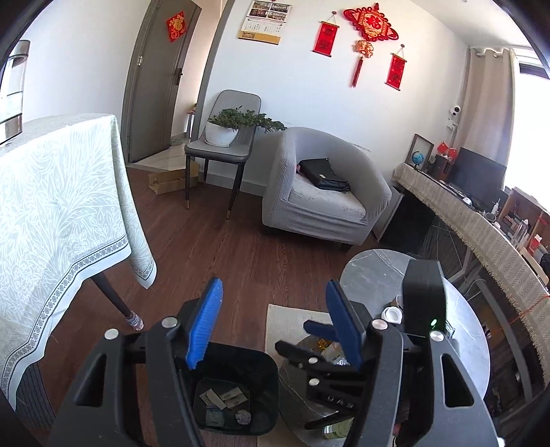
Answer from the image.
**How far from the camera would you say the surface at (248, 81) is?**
Around 51.6 inches.

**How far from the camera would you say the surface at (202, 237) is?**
Around 46.3 inches.

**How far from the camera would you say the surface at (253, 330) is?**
Around 30.4 inches.

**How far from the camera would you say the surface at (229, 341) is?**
Around 27.7 inches.

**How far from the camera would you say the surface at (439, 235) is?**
Around 56.3 inches.

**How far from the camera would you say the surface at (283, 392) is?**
Around 18.7 inches.

